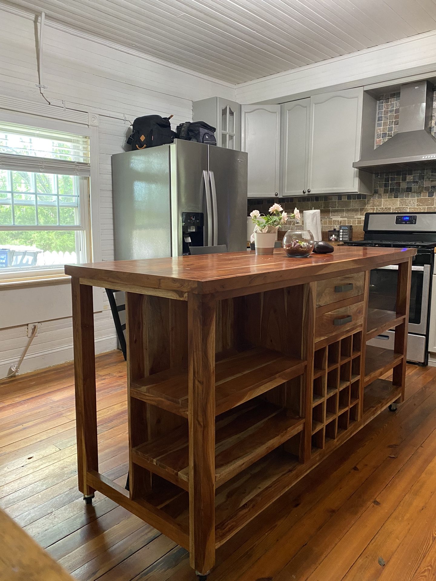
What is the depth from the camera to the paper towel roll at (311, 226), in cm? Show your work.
Opposite edges: (313, 209), (315, 241)
Real size parallel to the image plane ≈ 27.3 cm
Apparent size = √((315 - 313)² + (241 - 209)²) = 32 px
Focal length ≈ 430 px
Depth = focal length · real size / apparent size = 430 · 27.3 / 32 = 366.8 cm
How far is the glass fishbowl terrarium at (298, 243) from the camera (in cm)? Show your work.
Opposite edges: (282, 243), (314, 243)
Real size parallel to the image plane ≈ 15.5 cm
Apparent size = 314 - 282 = 32 px
Depth = focal length · real size / apparent size = 430 · 15.5 / 32 = 208.3 cm
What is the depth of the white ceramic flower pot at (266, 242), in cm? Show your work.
Opposite edges: (253, 234), (276, 234)
Real size parallel to the image plane ≈ 12.2 cm
Apparent size = 276 - 253 = 23 px
Depth = focal length · real size / apparent size = 430 · 12.2 / 23 = 228.1 cm
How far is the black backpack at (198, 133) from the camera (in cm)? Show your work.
Opposite edges: (175, 130), (215, 137)
Real size parallel to the image plane ≈ 36.3 cm
Apparent size = √((215 - 175)² + (137 - 130)²) = 41 px
Depth = focal length · real size / apparent size = 430 · 36.3 / 41 = 380.7 cm
